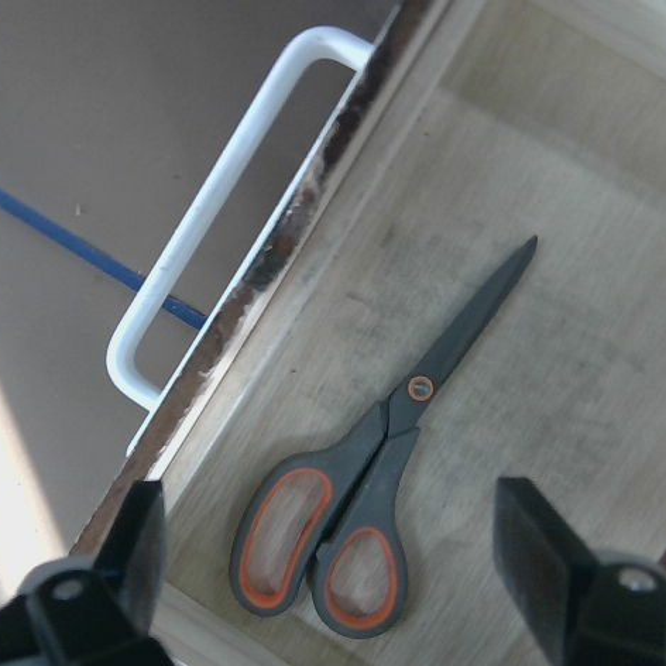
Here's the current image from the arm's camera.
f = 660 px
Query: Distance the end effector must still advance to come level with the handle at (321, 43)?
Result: Something like 4.9 inches.
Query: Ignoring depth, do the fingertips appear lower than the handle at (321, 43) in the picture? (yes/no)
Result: Yes.
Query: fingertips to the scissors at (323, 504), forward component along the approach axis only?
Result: Close to 4.5 inches.
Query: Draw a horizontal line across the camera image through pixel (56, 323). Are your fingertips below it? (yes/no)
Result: Yes.
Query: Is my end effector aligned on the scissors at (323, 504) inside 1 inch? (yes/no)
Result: no
